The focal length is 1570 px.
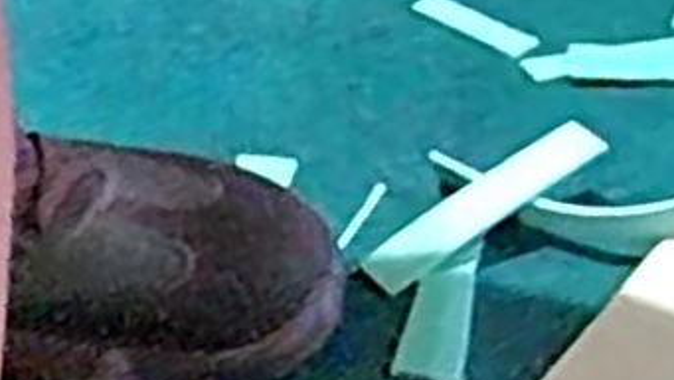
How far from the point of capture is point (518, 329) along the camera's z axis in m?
0.503

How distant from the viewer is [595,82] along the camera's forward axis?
616mm

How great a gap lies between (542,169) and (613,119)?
0.074 metres

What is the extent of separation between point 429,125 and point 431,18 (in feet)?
0.280

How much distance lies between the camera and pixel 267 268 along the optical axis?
0.491 m

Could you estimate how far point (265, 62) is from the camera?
64.8 cm

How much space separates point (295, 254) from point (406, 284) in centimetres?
4.6

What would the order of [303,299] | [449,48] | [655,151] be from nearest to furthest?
1. [303,299]
2. [655,151]
3. [449,48]

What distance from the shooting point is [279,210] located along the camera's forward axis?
1.653 feet

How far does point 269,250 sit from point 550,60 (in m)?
0.182

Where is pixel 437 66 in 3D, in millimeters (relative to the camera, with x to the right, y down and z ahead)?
(41, -50, 637)

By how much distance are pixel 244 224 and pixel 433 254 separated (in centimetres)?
6.7

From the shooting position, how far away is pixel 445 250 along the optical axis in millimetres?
526

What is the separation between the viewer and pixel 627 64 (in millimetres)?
618

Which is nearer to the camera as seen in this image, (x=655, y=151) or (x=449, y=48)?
(x=655, y=151)

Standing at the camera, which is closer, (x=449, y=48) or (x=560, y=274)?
(x=560, y=274)

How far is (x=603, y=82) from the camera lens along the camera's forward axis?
62.3cm

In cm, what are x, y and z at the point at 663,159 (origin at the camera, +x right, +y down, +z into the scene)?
(11.9, -1.1, 57.9)

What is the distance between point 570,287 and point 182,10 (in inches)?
9.34

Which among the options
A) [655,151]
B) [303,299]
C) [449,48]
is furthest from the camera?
[449,48]

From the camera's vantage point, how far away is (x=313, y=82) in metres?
0.634

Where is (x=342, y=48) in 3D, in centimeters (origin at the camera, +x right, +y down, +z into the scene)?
(0.2, -5.9, 65.8)
